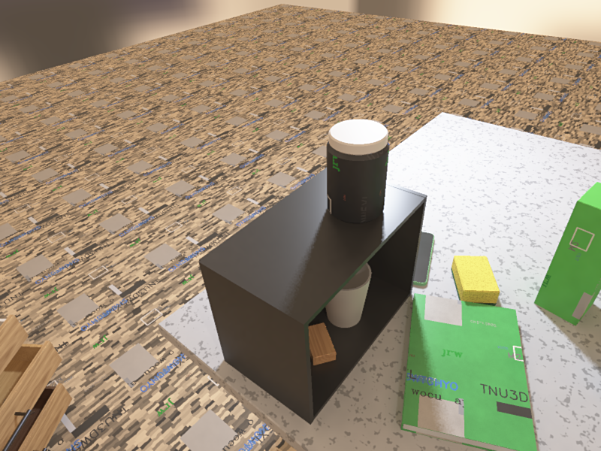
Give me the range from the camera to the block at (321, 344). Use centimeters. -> approximately 64.6 centimetres
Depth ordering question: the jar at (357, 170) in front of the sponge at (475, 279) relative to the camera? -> yes
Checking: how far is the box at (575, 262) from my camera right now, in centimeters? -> approximately 63.5 centimetres
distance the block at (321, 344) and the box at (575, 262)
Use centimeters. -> approximately 40.0 centimetres
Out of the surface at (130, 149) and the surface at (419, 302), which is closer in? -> the surface at (419, 302)
